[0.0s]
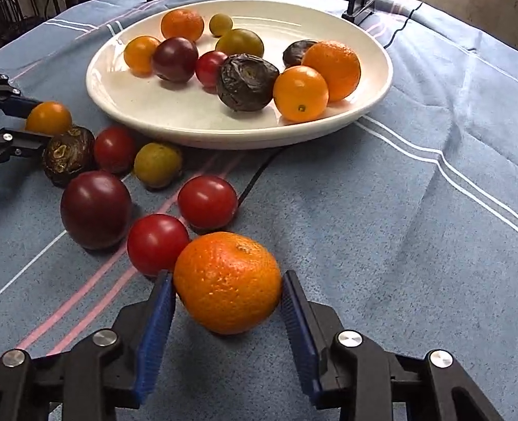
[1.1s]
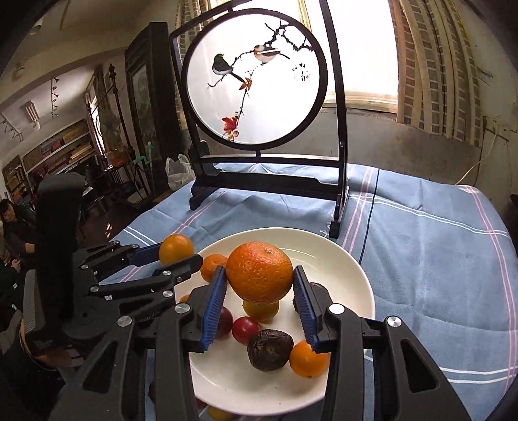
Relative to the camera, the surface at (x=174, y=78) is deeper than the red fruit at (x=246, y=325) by 94.8 cm.
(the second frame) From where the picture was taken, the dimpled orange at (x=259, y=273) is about 10.6 cm away.
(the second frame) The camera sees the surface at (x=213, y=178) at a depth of 48.9 cm.
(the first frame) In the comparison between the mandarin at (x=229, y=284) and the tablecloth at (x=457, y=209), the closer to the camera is the mandarin.
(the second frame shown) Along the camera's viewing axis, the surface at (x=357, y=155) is 90.4 cm out.
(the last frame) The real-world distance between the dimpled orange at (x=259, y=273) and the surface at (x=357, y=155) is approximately 100.7 cm.
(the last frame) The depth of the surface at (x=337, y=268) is 24.1 cm.
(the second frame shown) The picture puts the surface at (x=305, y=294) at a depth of 8.7 cm.
